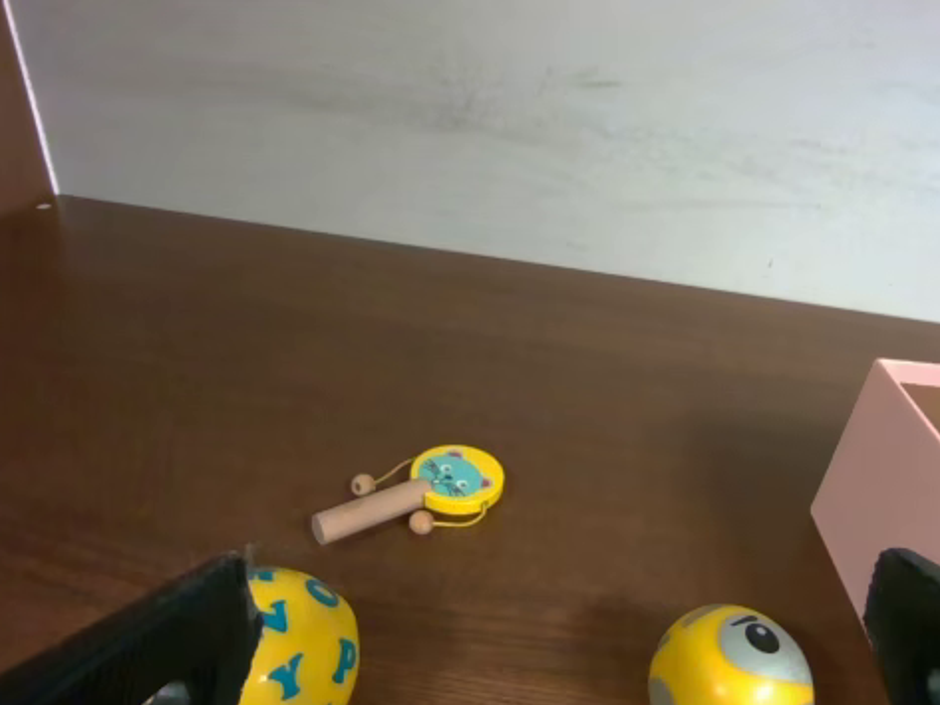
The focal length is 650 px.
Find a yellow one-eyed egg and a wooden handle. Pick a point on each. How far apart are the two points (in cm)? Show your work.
Yellow one-eyed egg: at (728, 666), depth ≈ 21.6 cm
Wooden handle: at (364, 513), depth ≈ 30.7 cm
Difference in the image plane ≈ 15.4 cm
Depth difference = 30.7 - 21.6 = 9.1 cm
Total distance = √(difference in the image plane² + depth difference²) = √(15.4² + 9.1²) = 17.9 cm
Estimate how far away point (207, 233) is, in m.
0.597
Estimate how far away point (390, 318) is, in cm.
50.0
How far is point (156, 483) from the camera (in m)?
0.327
